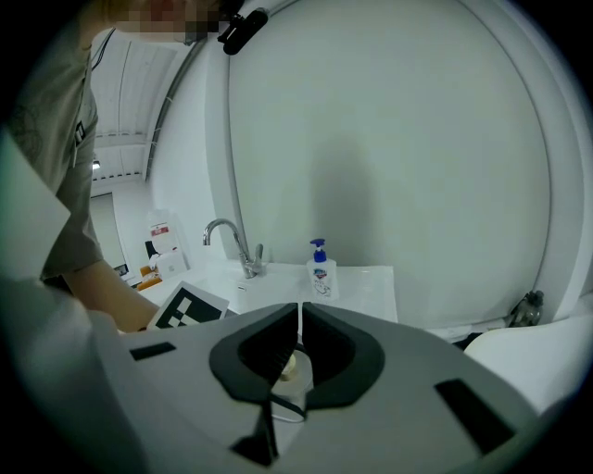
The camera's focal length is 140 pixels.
> How much farther into the scene does the point at <376, 218> lie than the point at <223, 308>? Answer in centimetres. Digits only.
30.5
> What distance separates the point at <385, 232> from the camera? Answer in centimetres. Digits only.
44.9
> Could you figure out which of the point at <249, 202> and the point at <173, 244> is farther away?
point at <173, 244>
